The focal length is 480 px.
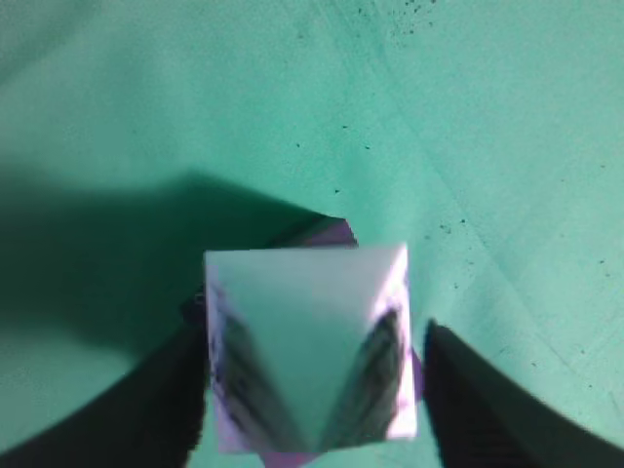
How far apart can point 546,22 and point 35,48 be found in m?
0.219

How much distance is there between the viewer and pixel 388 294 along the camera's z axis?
105 mm

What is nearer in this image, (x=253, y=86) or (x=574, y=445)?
(x=574, y=445)

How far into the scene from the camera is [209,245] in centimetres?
20.2

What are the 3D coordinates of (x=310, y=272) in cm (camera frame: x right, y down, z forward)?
(-0.1, 1.2, 10.5)

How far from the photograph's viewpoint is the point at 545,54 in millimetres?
213

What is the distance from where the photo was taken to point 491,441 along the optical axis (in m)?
0.078

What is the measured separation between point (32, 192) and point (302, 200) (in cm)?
11.2

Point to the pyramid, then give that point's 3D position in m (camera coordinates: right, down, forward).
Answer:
(307, 323), at (-0.001, 0.023, 0.103)

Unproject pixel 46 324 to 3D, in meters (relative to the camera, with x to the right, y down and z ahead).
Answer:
(-0.111, 0.045, 0.201)

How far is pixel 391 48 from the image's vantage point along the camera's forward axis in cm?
20.8

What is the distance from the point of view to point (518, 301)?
213 mm

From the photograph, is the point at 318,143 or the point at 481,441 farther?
the point at 318,143

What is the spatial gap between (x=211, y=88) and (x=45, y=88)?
0.225 ft

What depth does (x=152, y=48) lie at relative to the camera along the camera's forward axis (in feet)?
0.670

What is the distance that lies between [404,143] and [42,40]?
0.158 m

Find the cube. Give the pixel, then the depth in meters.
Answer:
(324, 231), 0.142 meters

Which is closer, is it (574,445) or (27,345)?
(574,445)

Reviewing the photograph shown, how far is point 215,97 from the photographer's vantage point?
203 mm
